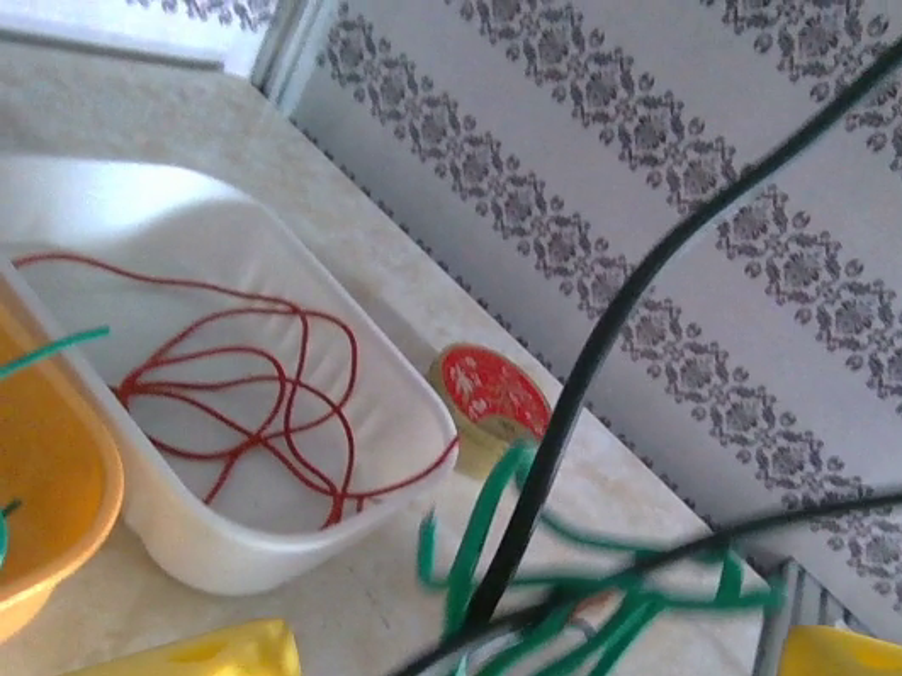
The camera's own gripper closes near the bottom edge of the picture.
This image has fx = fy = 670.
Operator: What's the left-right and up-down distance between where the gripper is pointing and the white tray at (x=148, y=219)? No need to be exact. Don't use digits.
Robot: Twenty-three centimetres left / zero centimetres up
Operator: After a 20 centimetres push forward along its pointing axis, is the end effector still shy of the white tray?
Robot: Yep
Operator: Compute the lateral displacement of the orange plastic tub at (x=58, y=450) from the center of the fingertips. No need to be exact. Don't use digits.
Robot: Eighteen centimetres left
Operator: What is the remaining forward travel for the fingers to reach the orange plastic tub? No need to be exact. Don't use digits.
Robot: Fifteen centimetres
